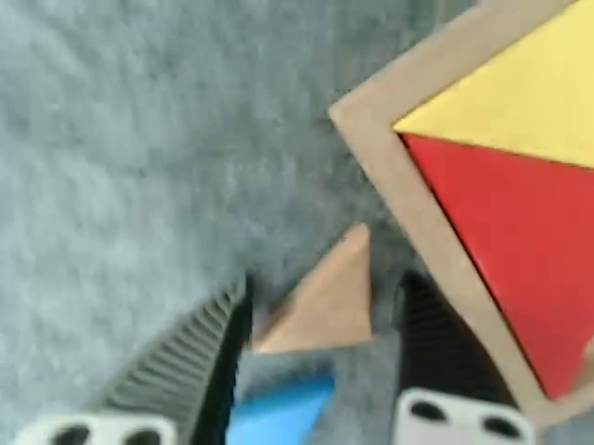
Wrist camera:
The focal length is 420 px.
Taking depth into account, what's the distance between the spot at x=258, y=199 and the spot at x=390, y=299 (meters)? The vector from the spot at x=258, y=199 to the spot at x=390, y=299 has a length of 0.05 m.
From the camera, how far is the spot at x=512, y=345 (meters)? From where the picture was taken, the spot at x=512, y=345 is about 0.12 m away.
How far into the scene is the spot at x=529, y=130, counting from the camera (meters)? From where the picture was taken, the spot at x=529, y=130 is about 0.09 m away.
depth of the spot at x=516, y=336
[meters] From the viewpoint of this photo, the spot at x=516, y=336 is 0.12 m away.
